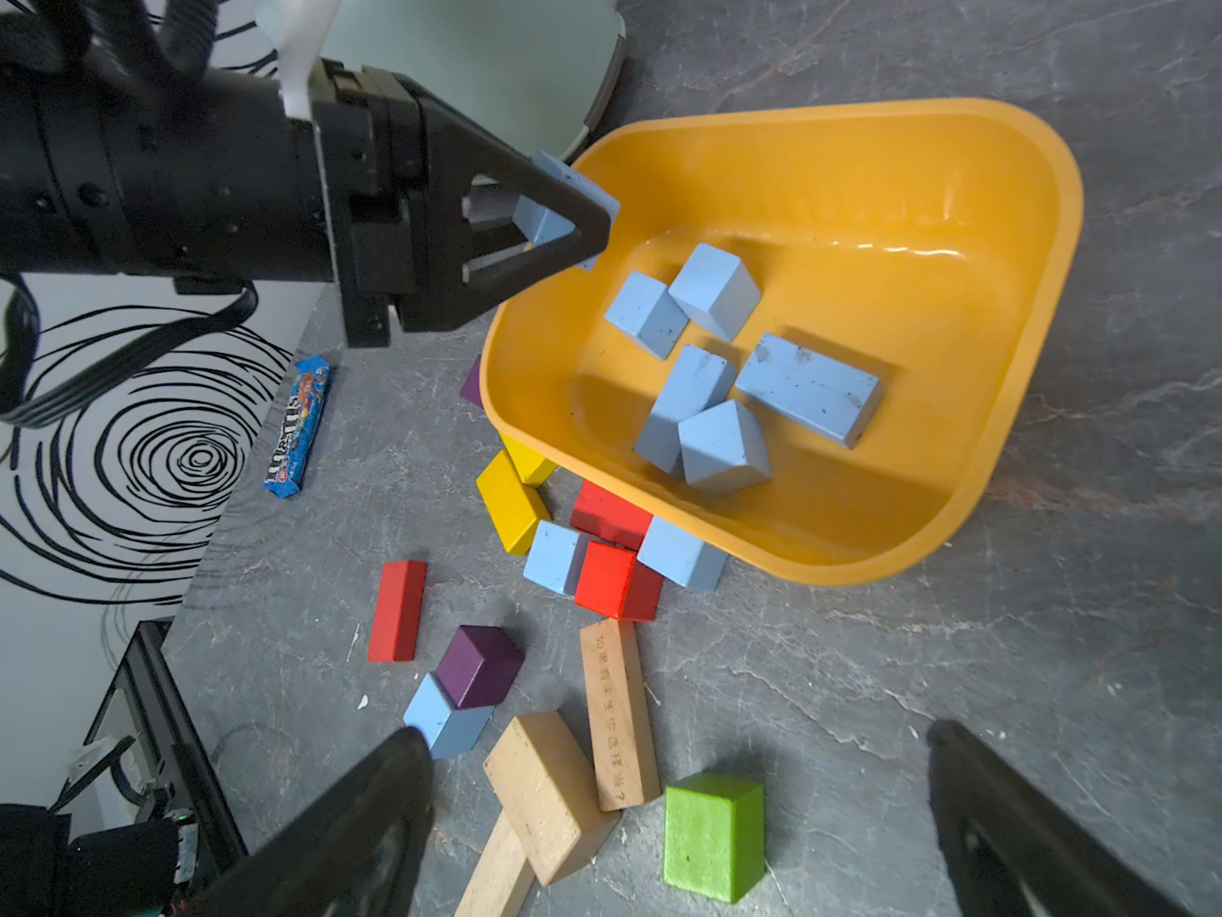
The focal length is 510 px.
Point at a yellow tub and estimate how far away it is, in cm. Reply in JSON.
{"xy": [1062, 238], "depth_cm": 14.7}
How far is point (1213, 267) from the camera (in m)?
0.180
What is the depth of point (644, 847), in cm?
22.7
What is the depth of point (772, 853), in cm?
20.1
